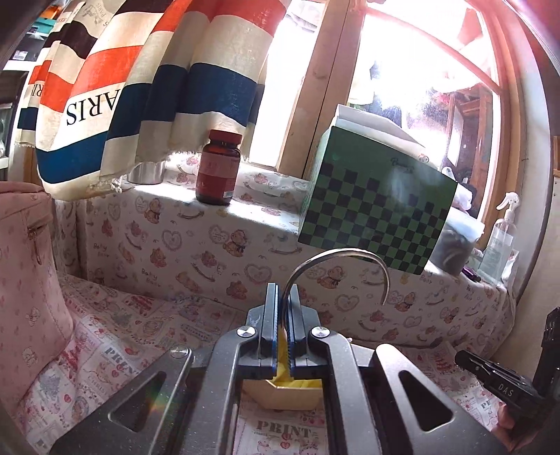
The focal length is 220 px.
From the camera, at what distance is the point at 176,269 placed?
296 mm

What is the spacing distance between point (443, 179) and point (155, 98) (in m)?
0.337

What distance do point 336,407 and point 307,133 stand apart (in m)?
0.409

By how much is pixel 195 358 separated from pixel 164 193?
27.7cm

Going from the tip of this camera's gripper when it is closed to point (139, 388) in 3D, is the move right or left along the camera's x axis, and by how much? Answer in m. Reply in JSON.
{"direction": "left", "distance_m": 0.044}

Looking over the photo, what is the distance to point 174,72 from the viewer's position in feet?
0.534

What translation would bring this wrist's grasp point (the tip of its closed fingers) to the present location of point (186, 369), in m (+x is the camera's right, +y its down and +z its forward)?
(-0.032, 0.012, -0.072)

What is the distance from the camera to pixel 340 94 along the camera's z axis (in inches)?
13.64

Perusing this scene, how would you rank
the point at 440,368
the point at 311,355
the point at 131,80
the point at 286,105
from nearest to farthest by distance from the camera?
the point at 311,355 → the point at 131,80 → the point at 440,368 → the point at 286,105

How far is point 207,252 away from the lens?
28.3 centimetres

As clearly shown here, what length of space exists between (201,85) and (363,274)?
1.026 ft

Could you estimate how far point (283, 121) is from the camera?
0.403 meters

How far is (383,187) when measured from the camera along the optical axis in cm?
20.7

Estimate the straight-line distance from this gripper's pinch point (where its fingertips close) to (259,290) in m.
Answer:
0.170

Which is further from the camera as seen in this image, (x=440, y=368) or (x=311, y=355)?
(x=440, y=368)

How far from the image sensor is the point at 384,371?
0.054m

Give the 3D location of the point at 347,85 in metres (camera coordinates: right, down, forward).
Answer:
(0.138, -0.297, 0.340)

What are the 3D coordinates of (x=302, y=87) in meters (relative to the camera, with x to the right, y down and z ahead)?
(0.046, -0.286, 0.347)

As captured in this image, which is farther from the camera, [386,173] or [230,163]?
[230,163]

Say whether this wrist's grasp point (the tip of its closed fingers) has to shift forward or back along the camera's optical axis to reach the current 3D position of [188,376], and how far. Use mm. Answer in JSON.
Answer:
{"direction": "back", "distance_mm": 73}

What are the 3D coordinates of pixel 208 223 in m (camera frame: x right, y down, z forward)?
(-0.092, -0.014, 0.269)

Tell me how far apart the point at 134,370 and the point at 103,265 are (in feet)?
0.812

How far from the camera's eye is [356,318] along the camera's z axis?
295 millimetres

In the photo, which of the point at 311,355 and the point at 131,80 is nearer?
the point at 311,355

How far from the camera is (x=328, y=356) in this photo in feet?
0.219

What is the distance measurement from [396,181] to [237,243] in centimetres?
20.5

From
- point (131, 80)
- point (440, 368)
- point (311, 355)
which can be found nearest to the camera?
point (311, 355)
